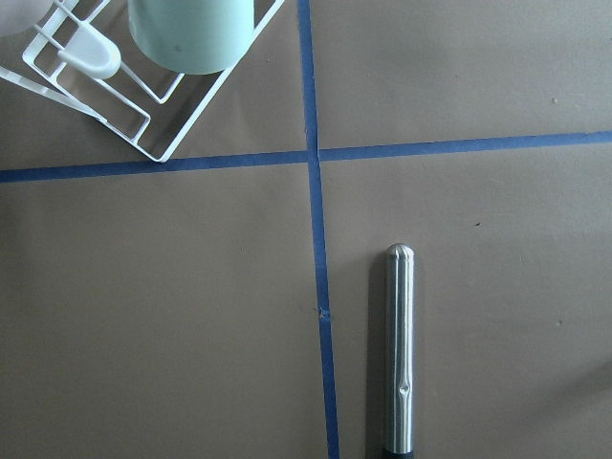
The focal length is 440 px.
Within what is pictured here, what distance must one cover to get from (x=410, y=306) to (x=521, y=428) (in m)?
0.157

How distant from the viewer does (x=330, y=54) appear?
0.360 metres

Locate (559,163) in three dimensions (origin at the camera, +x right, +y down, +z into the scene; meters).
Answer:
(0.215, -0.059, 0.376)

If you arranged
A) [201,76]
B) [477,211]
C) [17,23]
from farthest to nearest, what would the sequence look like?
[477,211] > [201,76] > [17,23]

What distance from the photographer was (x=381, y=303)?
37.7 cm

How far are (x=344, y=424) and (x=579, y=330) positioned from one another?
222mm

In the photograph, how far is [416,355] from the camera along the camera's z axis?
1.257ft

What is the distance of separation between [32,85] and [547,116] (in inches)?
15.05

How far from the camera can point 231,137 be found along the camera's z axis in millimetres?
360

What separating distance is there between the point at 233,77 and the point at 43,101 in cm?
15.1

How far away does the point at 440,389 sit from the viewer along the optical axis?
1.268 feet

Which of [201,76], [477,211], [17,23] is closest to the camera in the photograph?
[17,23]

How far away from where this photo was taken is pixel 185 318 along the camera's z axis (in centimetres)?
36.9

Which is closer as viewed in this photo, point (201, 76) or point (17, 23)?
point (17, 23)

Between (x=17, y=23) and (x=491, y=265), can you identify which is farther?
(x=491, y=265)

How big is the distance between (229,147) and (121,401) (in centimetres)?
22.9

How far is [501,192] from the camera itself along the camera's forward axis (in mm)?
376

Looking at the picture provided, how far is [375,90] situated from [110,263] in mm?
258

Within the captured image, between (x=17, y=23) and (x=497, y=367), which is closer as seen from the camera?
(x=17, y=23)

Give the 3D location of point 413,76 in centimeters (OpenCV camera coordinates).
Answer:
(8.8, -12.8, 36.4)

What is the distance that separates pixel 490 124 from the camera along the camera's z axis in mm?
371

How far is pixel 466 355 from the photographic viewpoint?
0.385 m

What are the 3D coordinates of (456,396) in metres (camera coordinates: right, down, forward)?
(0.131, 0.143, 0.388)
